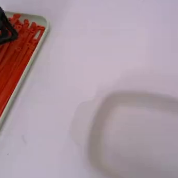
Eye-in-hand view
How far ahead along the tool axis is the dish at 154,140 from the TCP? No need to be exact.
Answer:
roughly 16 cm
The dish at 154,140 is on the left or the right of the end effector?
Answer:
right
